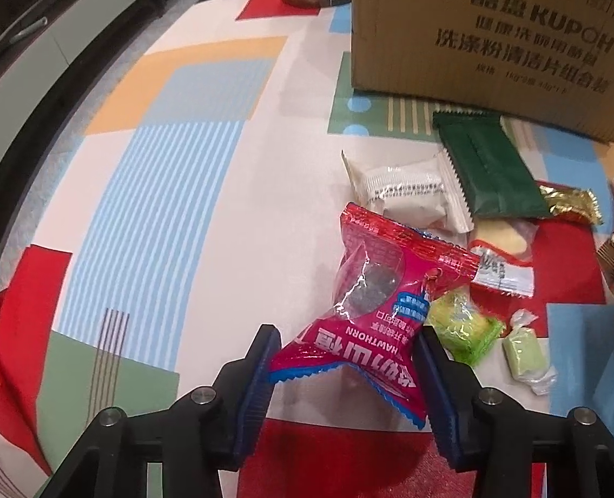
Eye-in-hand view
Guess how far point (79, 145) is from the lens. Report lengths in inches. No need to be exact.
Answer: about 10 in
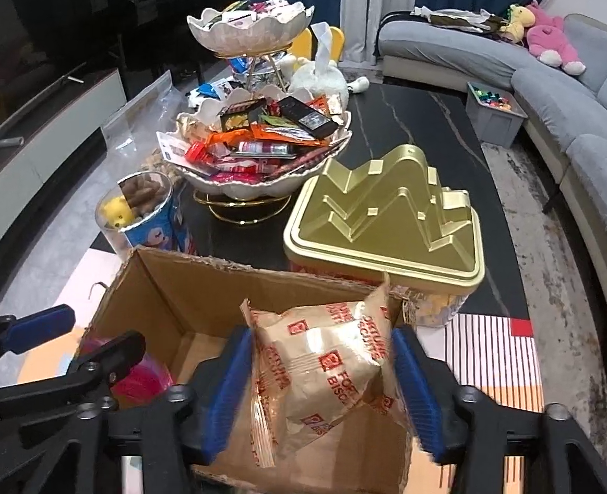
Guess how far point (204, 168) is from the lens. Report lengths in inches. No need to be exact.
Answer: about 16 in
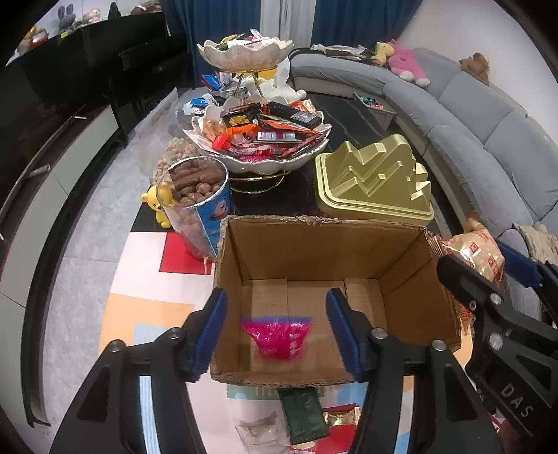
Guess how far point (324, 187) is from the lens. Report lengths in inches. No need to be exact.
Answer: about 12 in
